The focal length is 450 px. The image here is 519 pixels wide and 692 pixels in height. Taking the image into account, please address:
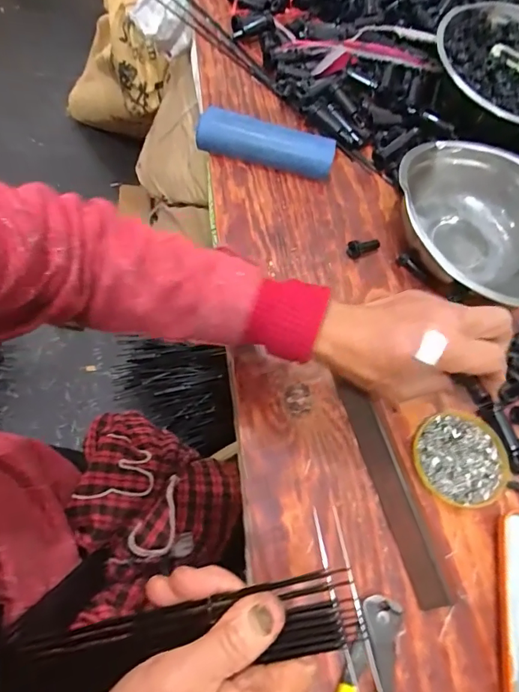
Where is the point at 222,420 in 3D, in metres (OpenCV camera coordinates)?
(-0.081, 0.168, 1.023)

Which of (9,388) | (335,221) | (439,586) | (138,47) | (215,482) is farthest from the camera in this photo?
(9,388)

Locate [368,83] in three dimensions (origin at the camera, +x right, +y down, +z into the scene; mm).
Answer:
(149, -357, 598)

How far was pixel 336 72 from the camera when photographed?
0.60 m

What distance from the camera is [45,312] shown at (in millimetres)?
307

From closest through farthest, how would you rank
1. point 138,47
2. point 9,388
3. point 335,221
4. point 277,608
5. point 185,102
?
point 277,608, point 335,221, point 185,102, point 138,47, point 9,388

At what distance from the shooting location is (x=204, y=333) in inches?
13.61

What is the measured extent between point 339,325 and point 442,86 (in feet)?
1.53

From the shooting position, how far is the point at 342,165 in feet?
1.83

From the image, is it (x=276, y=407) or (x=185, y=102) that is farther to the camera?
(x=185, y=102)

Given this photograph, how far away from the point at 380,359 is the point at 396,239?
244mm

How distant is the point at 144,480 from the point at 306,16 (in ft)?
2.35

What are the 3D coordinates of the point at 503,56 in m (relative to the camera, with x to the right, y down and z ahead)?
(0.329, -0.389, 0.584)

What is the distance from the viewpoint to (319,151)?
532 mm

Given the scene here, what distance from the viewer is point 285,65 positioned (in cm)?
61.0

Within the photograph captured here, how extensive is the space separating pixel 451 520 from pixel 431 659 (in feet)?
0.34

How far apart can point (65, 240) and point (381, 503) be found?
0.32m

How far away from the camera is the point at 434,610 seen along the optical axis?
35.3cm

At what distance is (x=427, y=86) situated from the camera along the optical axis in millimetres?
594

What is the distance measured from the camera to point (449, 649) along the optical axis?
1.125 feet

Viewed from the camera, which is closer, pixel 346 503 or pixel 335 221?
pixel 346 503

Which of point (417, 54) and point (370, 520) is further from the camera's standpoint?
point (417, 54)

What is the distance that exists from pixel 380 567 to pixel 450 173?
0.45m
